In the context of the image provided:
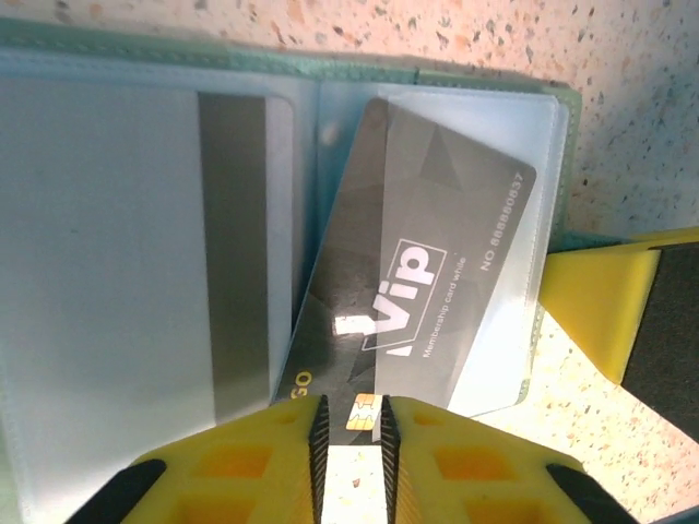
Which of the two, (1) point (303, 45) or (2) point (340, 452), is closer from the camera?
(1) point (303, 45)

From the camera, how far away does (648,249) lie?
10.1 cm

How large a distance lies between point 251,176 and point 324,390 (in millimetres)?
56

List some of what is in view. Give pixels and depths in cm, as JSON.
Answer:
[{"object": "dark credit card", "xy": [437, 295], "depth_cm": 11.2}]

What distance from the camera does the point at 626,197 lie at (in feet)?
0.485

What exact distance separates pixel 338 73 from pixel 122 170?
0.167 feet

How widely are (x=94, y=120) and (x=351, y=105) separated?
0.050 meters

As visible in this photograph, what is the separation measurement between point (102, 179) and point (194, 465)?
51 mm

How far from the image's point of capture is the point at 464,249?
0.365 ft

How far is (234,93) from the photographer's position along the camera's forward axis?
0.268 ft

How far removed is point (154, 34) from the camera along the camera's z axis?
8.2cm

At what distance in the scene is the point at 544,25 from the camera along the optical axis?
116mm

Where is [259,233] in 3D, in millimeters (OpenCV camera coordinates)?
(-19, -6, 90)

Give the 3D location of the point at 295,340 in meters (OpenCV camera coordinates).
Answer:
(-0.013, 0.018, 0.099)

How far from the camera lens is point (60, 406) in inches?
3.23

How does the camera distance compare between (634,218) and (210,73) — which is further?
(634,218)

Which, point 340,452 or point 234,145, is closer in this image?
point 234,145

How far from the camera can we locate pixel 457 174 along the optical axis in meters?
0.104
